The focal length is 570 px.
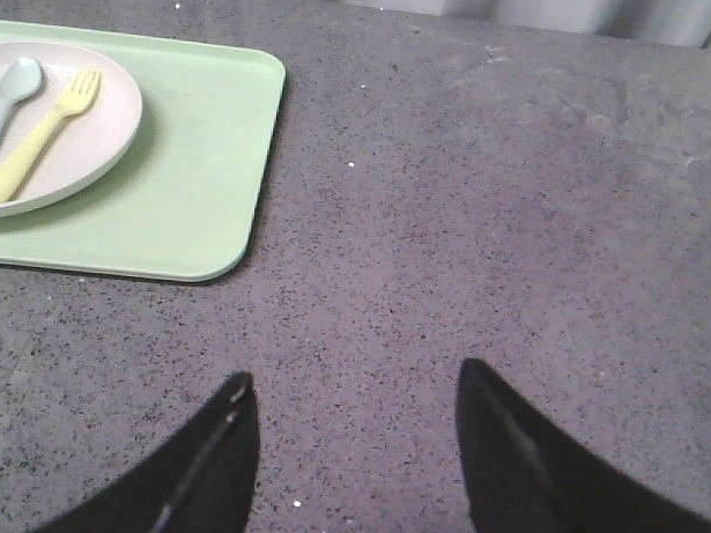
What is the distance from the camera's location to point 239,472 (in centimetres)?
9.3

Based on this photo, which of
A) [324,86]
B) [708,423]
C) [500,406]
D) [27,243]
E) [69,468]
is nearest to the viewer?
[500,406]

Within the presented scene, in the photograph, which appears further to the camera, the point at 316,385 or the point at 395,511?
the point at 316,385

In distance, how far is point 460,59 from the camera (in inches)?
22.81

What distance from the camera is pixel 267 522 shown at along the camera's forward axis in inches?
11.40

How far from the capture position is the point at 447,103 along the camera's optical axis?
529 mm

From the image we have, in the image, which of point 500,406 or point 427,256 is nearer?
point 500,406

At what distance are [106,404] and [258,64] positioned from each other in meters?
0.343

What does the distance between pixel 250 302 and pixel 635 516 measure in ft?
1.053

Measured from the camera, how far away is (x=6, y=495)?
0.936ft

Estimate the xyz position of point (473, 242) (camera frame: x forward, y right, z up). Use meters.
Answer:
(0.422, 0.087, 0.018)

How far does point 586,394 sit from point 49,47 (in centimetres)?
50.4

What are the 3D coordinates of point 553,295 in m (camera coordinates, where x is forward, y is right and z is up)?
(0.398, 0.137, -0.020)

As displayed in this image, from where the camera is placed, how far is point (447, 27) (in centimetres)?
61.8

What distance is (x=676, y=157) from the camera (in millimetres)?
510

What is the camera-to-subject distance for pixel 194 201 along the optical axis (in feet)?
1.371

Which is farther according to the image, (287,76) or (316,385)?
(287,76)

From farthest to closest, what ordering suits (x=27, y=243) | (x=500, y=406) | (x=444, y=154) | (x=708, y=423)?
(x=444, y=154), (x=27, y=243), (x=708, y=423), (x=500, y=406)

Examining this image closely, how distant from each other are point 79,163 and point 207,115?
110mm

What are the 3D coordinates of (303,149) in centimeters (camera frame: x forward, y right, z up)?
(46.8, -4.3, 9.7)

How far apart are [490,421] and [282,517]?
23.3 cm

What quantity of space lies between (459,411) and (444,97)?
0.469 m

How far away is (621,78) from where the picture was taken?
1.916 ft
